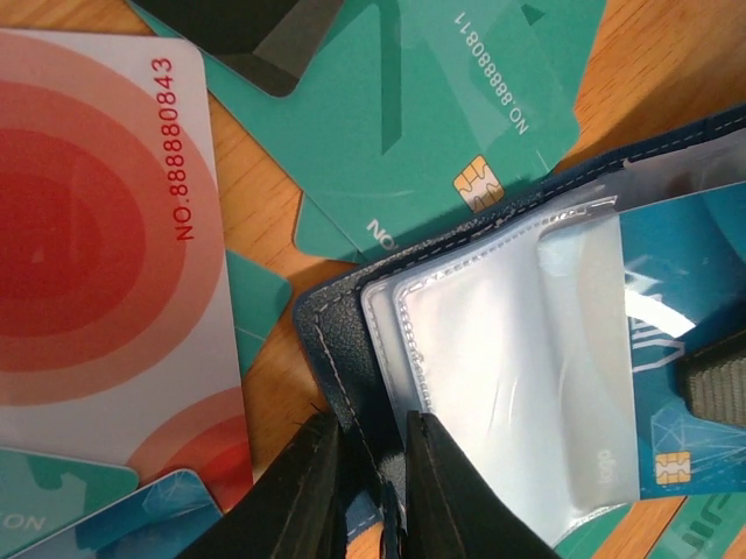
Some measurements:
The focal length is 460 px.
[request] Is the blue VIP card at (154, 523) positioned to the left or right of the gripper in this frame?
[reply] left
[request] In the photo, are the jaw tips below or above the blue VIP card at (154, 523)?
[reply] above
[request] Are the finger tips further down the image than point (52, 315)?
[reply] yes
